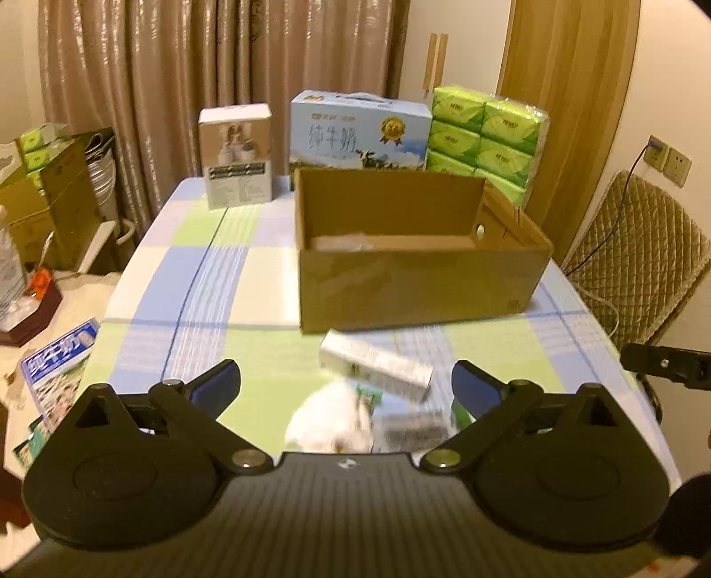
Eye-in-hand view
> Depth to the point at (x=550, y=219), please. Measure in centimeters. Use a full sentence.
The distance from the camera to the point at (x=550, y=219) is 92.4 cm.
> is the point at (x=285, y=115) more distant from the lens than the blue milk carton case
yep
> What's the z-distance of the white product box located at (x=235, y=156) from the camera in centimeters? Use a full sentence.
In camera coordinates, the white product box located at (x=235, y=156) has a depth of 55.7 cm.
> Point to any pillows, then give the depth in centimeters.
I can't spot any pillows.
> What is the true 3D distance from the white slim box located at (x=378, y=365) to the point at (x=188, y=114) in centimeters? Use a full sentence.
Taking depth into account, the white slim box located at (x=378, y=365) and the point at (x=188, y=114) are 145.2 cm apart.
> depth from camera for the point at (x=147, y=401)
Measure in centimeters. Use a full sentence.
Judging by eye, the point at (x=147, y=401) is 8.1 cm from the camera.
